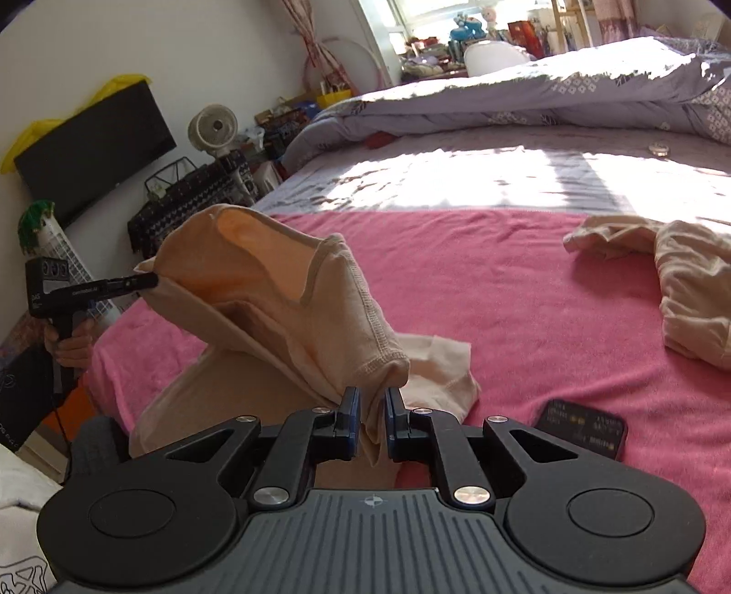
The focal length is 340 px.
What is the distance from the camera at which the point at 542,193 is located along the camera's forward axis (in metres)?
0.539

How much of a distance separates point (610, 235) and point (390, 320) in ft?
0.984

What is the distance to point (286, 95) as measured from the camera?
226.8 centimetres

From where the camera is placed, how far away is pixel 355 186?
0.833 metres

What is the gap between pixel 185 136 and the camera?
1.679m

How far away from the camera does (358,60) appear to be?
210.0cm

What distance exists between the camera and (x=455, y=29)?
6.840ft

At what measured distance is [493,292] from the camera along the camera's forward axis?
388 millimetres

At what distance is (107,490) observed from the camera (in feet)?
0.149

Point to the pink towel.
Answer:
[502,293]

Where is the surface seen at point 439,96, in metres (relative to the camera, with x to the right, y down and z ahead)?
(0.212, -0.697, 0.913)

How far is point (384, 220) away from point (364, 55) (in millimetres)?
2303

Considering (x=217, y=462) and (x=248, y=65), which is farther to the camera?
(x=248, y=65)

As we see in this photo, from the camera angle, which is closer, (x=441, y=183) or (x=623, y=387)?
(x=623, y=387)

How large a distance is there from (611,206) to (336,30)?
102.64 inches

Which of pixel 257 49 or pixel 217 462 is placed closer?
pixel 217 462

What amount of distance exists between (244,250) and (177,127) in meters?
2.098

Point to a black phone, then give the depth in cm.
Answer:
(582,432), 21.2 cm

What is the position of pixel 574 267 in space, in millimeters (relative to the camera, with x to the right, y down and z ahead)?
(254, -60, 373)
